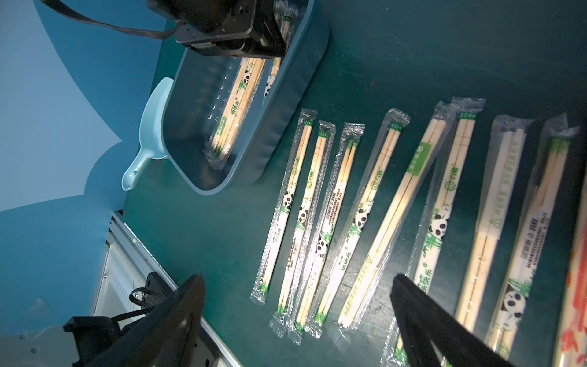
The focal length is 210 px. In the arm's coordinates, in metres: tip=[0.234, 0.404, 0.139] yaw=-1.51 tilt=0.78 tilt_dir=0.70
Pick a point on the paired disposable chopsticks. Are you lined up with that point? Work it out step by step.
Paired disposable chopsticks: at (360, 219)
Where the gripper would land if it went straight down: (359, 247)
Error right in the picture ~ 0.003 m
Error up in the picture ~ 0.027 m
Picture right, in the arm's axes = (cos(yaw), sin(yaw)) = (cos(-1.51), sin(-1.51)) = (0.061, -0.998)
Picture up, in the arm's axes = (-sin(yaw), cos(yaw)) = (0.998, 0.061)
Move = error right * picture right + error up * picture up = 0.003 * (0.061, -0.998) + 0.027 * (0.998, 0.061) = (0.027, -0.001) m
Target = tip + move = (0.234, 0.404) + (0.027, -0.001) = (0.261, 0.403) m
Distance to move = sqrt(0.027**2 + (-0.001)**2) = 0.027 m
Lined up (within 0.02 m)? 0.027 >= 0.02, so no
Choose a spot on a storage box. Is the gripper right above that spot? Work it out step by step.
Storage box: at (282, 125)
Where the gripper would land if it went straight down: (359, 247)
Error right in the picture ~ -0.077 m
Error up in the picture ~ 0.125 m
Picture right, in the arm's axes = (cos(yaw), sin(yaw)) = (cos(-1.51), sin(-1.51)) = (0.061, -0.998)
Picture up, in the arm's axes = (-sin(yaw), cos(yaw)) = (0.998, 0.061)
Move = error right * picture right + error up * picture up = -0.077 * (0.061, -0.998) + 0.125 * (0.998, 0.061) = (0.120, 0.084) m
Target = tip + move = (0.234, 0.404) + (0.120, 0.084) = (0.354, 0.488) m
Distance to move = sqrt(0.120**2 + 0.084**2) = 0.146 m
Lined up (within 0.02 m)? 0.146 >= 0.02, so no
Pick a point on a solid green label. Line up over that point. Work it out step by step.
Solid green label: at (420, 158)
Where the gripper would land if it went straight down: (359, 247)
Error right in the picture ~ 0.057 m
Error up in the picture ~ 0.077 m
Picture right, in the arm's axes = (cos(yaw), sin(yaw)) = (cos(-1.51), sin(-1.51)) = (0.061, -0.998)
Picture up, in the arm's axes = (-sin(yaw), cos(yaw)) = (0.998, 0.061)
Move = error right * picture right + error up * picture up = 0.057 * (0.061, -0.998) + 0.077 * (0.998, 0.061) = (0.080, -0.052) m
Target = tip + move = (0.234, 0.404) + (0.080, -0.052) = (0.314, 0.352) m
Distance to move = sqrt(0.080**2 + (-0.052)**2) = 0.095 m
Lined up to begin with (within 0.02 m)? 0.095 >= 0.02, so no
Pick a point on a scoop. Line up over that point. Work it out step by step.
Scoop: at (152, 127)
Where the gripper would land if it went straight down: (359, 247)
Error right in the picture ~ -0.382 m
Error up in the picture ~ 0.181 m
Picture right, in the arm's axes = (cos(yaw), sin(yaw)) = (cos(-1.51), sin(-1.51)) = (0.061, -0.998)
Picture up, in the arm's axes = (-sin(yaw), cos(yaw)) = (0.998, 0.061)
Move = error right * picture right + error up * picture up = -0.382 * (0.061, -0.998) + 0.181 * (0.998, 0.061) = (0.157, 0.392) m
Target = tip + move = (0.234, 0.404) + (0.157, 0.392) = (0.391, 0.796) m
Distance to move = sqrt(0.157**2 + 0.392**2) = 0.422 m
Lined up to begin with (within 0.02 m)? 0.422 >= 0.02, so no
